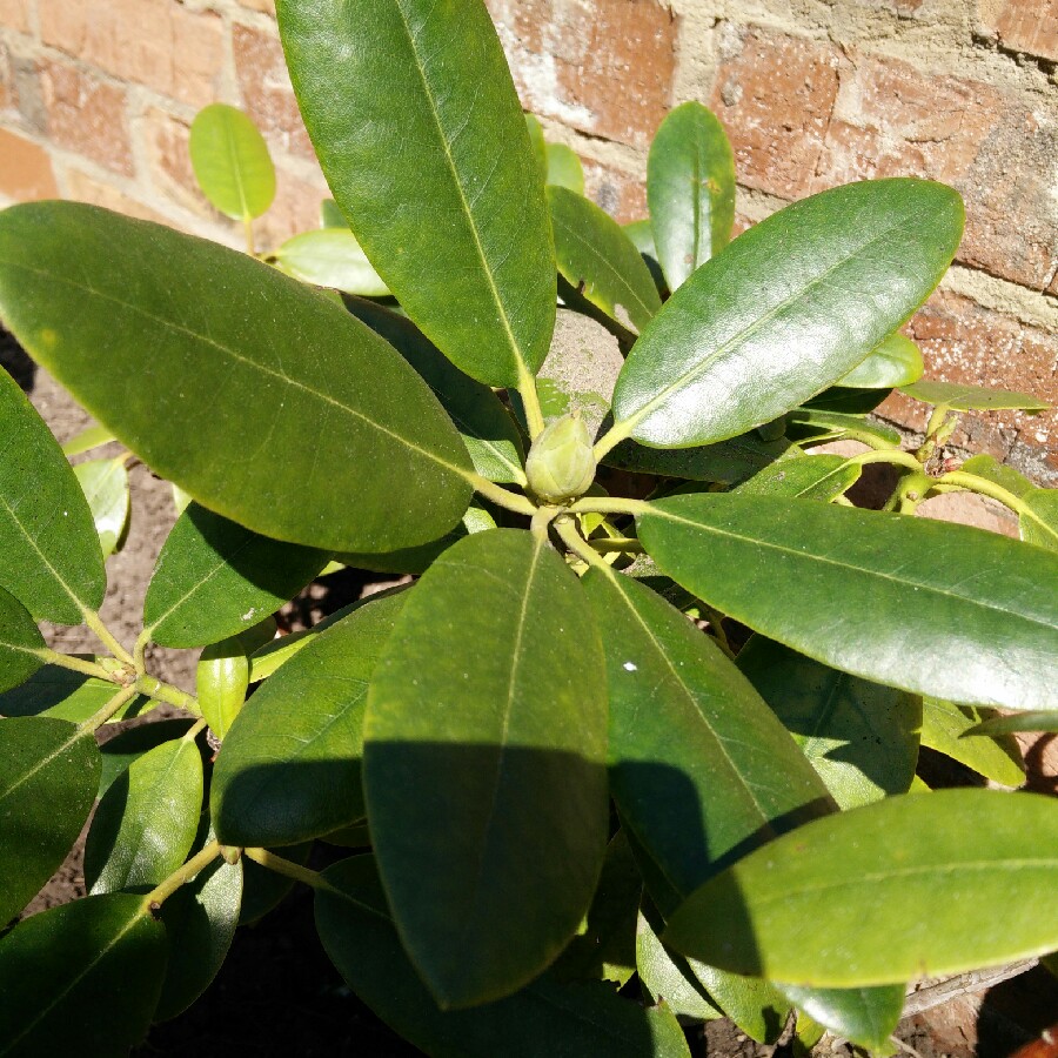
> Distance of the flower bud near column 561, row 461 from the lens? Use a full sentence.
The range from the camera to the flower bud near column 561, row 461 is 0.414 meters.
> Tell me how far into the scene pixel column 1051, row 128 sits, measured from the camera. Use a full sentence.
In this image, the depth of pixel column 1051, row 128 is roughly 0.527 meters.
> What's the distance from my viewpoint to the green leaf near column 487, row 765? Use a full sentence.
The distance from the camera to the green leaf near column 487, row 765 is 0.341 meters.
